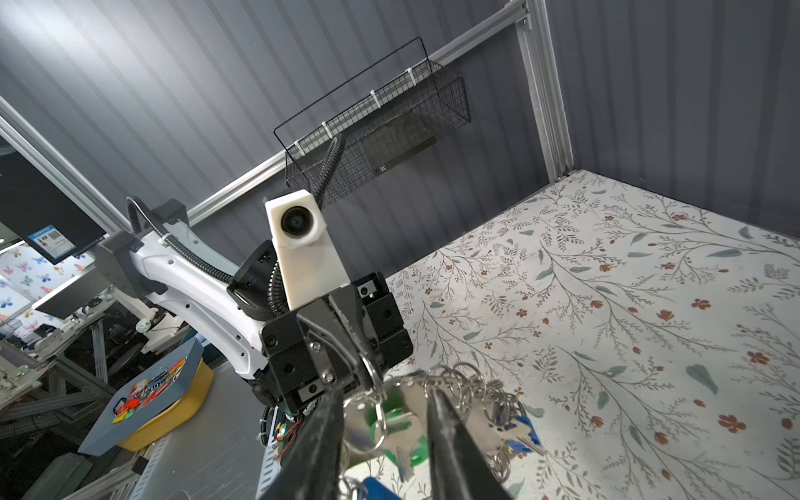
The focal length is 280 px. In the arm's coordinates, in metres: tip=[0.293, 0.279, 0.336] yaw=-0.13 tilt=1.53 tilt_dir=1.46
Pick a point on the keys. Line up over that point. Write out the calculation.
Keys: pixel (390, 416)
Going straight down, the gripper lands: below the picture
Error right in the picture ≈ -0.013 m
Error up in the picture ≈ 0.017 m
Picture right, in the arm's axes = (cos(yaw), sin(yaw)) = (cos(-0.13), sin(-0.13)) = (0.992, -0.130)
Picture up, in the arm's axes = (-sin(yaw), cos(yaw)) = (0.130, 0.992)
Move = error right * picture right + error up * picture up = -0.013 * (0.992, -0.130) + 0.017 * (0.130, 0.992) = (-0.011, 0.019) m
New position = tip + move = (0.293, 0.279) + (-0.011, 0.019) = (0.282, 0.298) m
Distance to move = sqrt((-0.011)^2 + 0.019^2) = 0.022 m
Lined up before moving (within 0.02 m)? 0.022 >= 0.02, so no
